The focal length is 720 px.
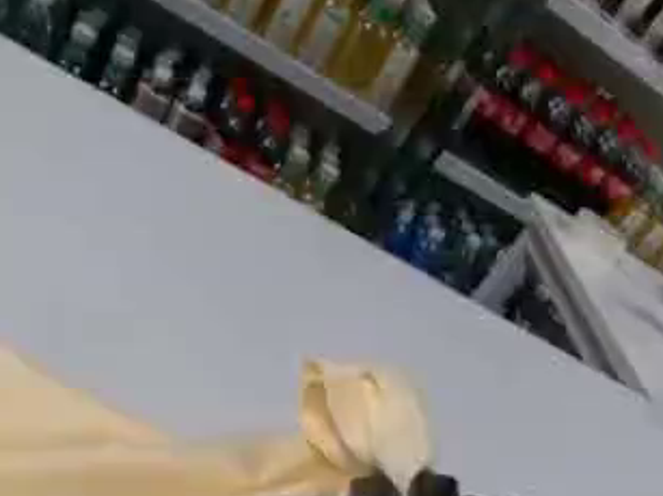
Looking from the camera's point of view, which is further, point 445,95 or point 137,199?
point 445,95

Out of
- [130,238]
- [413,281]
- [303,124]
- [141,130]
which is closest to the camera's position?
[130,238]

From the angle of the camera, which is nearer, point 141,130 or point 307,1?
point 141,130

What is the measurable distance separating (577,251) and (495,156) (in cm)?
37.7

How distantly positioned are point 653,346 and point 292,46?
0.800m

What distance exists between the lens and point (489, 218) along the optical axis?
1.649 meters

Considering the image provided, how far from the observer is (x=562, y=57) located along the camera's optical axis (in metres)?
1.619

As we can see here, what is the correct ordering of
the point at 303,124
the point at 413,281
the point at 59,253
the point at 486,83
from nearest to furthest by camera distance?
the point at 59,253, the point at 413,281, the point at 486,83, the point at 303,124

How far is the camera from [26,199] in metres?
0.421

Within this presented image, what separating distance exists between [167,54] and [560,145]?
2.595ft

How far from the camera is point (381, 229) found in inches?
55.52

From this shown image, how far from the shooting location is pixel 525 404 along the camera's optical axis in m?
0.572

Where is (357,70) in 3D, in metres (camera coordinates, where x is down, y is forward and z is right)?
(-0.325, 1.348, 0.049)

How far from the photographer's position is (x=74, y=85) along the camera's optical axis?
570mm

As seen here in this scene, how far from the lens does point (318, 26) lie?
4.286ft

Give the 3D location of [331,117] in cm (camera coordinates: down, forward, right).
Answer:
(-27.8, 156.9, 0.2)

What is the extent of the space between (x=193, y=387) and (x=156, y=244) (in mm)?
120

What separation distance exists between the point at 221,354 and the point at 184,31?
1.217 m

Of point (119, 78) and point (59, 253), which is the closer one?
point (59, 253)

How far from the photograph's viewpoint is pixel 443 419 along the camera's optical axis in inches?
18.93

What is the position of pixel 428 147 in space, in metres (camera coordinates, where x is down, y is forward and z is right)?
(-0.179, 1.308, 0.177)

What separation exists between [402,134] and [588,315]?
52.0cm

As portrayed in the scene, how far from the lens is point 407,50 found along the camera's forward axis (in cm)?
133.6
